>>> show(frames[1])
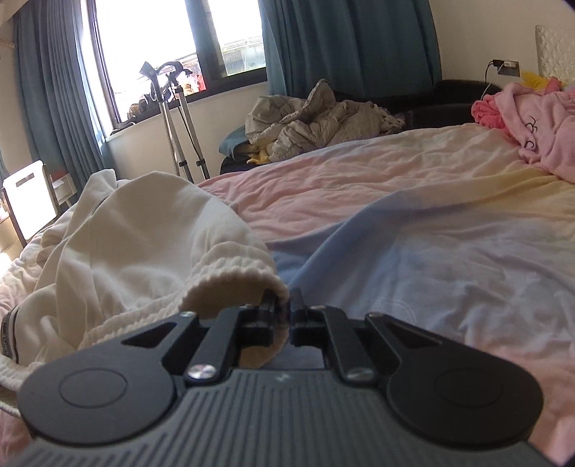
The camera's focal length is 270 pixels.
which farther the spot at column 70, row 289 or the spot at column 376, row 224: spot at column 376, row 224
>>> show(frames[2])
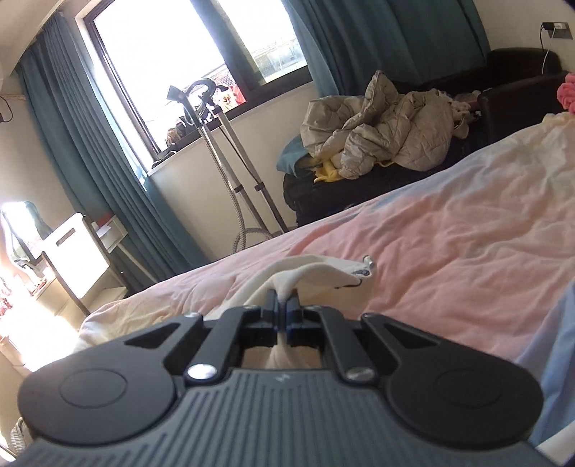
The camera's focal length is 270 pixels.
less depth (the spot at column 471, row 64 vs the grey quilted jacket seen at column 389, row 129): grey quilted jacket seen at column 389, row 129
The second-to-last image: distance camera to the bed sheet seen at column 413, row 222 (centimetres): 29.8
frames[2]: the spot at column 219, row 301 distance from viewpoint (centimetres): 38.2
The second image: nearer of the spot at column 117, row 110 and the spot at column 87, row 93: spot at column 87, row 93
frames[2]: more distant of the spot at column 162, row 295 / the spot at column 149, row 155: spot at column 149, row 155
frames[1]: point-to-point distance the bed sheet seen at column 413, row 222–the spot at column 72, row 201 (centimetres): 203.1
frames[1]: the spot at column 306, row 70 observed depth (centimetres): 138.3
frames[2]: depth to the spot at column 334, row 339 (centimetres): 7.2
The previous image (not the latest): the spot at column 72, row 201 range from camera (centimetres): 147.5
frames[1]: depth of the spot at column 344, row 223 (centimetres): 29.0
